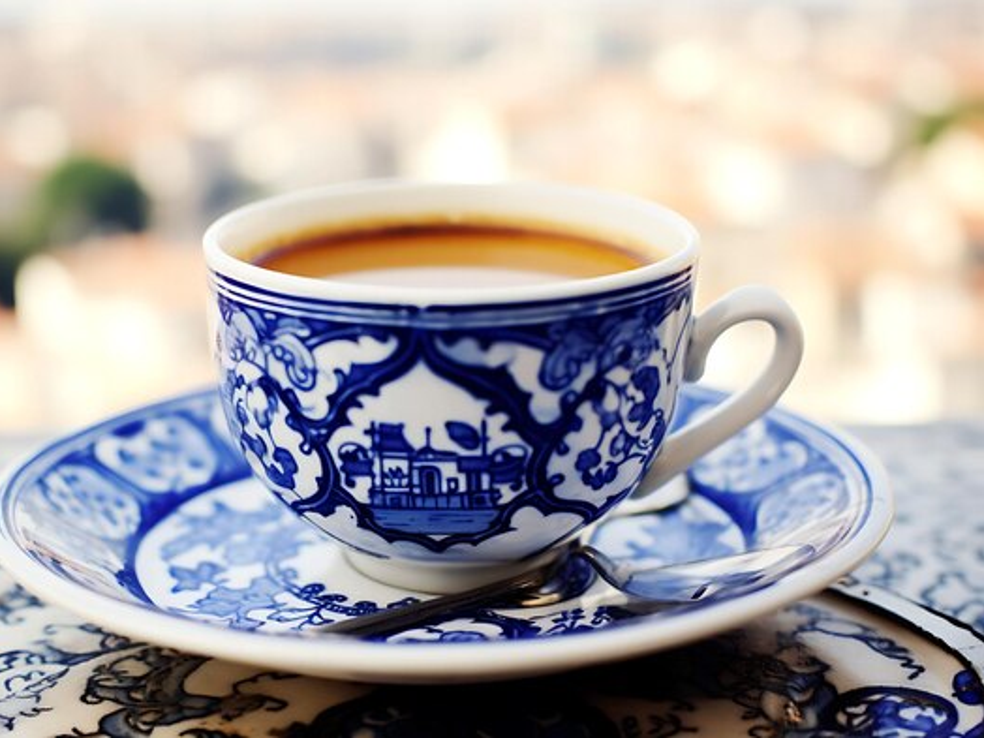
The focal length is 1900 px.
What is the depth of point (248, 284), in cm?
30.8
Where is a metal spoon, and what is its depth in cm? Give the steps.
Position in the image: (583, 581)
Opposite edges: (316, 630), (808, 558)
Apparent size = √((808 - 316)² + (630 - 558)²) = 497 px
True size ≈ 8.3 cm
Depth = focal length × true size / apparent size = 1900 × 8.3 / 497 = 31.7 cm
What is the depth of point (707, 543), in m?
0.35
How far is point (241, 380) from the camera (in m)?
0.32
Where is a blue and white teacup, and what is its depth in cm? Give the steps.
Position in the image: (470, 374)
Opposite edges: (222, 369), (791, 374)
Apparent size = √((791 - 222)² + (374 - 369)²) = 569 px
True size ≈ 9.2 cm
Depth = focal length × true size / apparent size = 1900 × 9.2 / 569 = 30.7 cm
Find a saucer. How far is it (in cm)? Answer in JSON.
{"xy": [284, 583], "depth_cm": 33.2}
